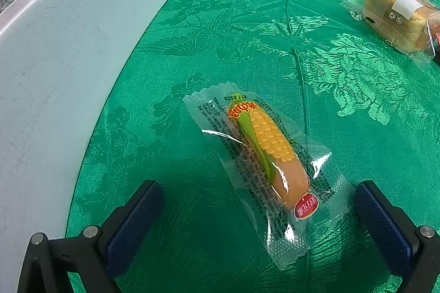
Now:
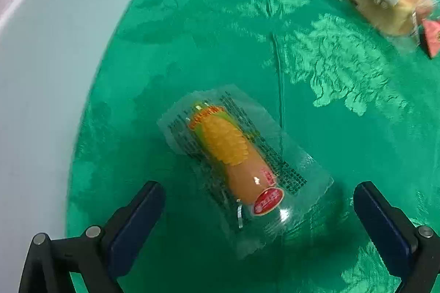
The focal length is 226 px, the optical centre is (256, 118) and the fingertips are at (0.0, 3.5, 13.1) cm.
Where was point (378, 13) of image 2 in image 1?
[394, 29]
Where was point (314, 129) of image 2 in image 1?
[339, 137]
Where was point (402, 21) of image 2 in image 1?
[417, 35]
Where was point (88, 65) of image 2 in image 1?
[109, 71]
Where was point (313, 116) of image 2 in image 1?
[338, 125]
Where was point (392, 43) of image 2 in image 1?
[409, 58]
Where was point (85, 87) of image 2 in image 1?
[104, 94]
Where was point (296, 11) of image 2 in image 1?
[315, 30]
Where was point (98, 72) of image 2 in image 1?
[117, 81]
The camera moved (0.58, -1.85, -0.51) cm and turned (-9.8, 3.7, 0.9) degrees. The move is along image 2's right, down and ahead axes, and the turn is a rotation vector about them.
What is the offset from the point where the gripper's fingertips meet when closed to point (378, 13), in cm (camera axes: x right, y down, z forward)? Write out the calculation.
Match in image 1: (394, 29)
Lens distortion: significant, but it mostly cancels in the depth
Corrected for the turn = (394, 29) rotated by (9.8, -3.7, -0.9) degrees = (384, -17)
Parallax in y = -17 - 13 = -30 px
Pixels from centre = -17 - 118 = -135 px
Depth = (focal length * move down - pixels from centre * move ahead) / parallax = (226 * (-1.85) - (-135) * (-0.51)) / (-30) = (-418.1 - 68.85) / (-30) = -486.95 / (-30) = 16.2 cm
Right of the camera: about 10.7 cm
Down from the camera: about -9.2 cm
From the fingertips = (right, down, depth) - fingertips = (10.7, -9.2, 16.2) - (0.0, 3.5, 13.1) = (10.7, -12.7, 3.1) cm
Is that point where the fingertips would close? no
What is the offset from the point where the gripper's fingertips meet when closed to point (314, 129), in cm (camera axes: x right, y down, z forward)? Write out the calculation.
Match in image 1: (339, 137)
Lens distortion: small
Corrected for the turn = (339, 137) rotated by (9.8, -3.7, -0.9) degrees = (323, 97)
Parallax in y = 97 - 129 = -32 px
Pixels from centre = 97 - 118 = -21 px
Depth = (focal length * move down - pixels from centre * move ahead) / parallax = (226 * (-1.85) - (-21) * (-0.51)) / (-32) = (-418.1 - 10.71) / (-32) = -428.81 / (-32) = 13.4 cm
Right of the camera = (x - centre x) * depth / focal length = (314 - 256) * 13.4 / 226 = 3.4 cm
Down from the camera = (y - centre y) * depth / focal length = (129 - 118) * 13.4 / 226 = 0.7 cm
From the fingertips = (right, down, depth) - fingertips = (3.4, 0.7, 13.4) - (0.0, 3.5, 13.1) = (3.4, -2.8, 0.3) cm
Is that point where the fingertips would close? no
